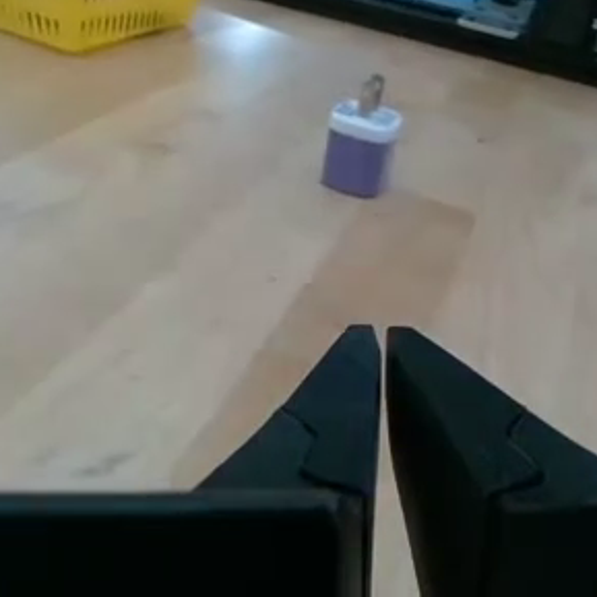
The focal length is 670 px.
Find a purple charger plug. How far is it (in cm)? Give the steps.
Position in the image: (360, 147)
Edges: (346, 192), (377, 74)
Span in pixels = √((377 - 346)² + (192 - 74)²) = 122 px
Actual span ≈ 5.6 cm
Depth = focal length × actual span / span in pixels = 670 × 5.6 / 122 = 30.8 cm
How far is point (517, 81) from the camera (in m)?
0.501
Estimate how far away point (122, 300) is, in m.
0.215
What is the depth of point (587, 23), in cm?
53.0
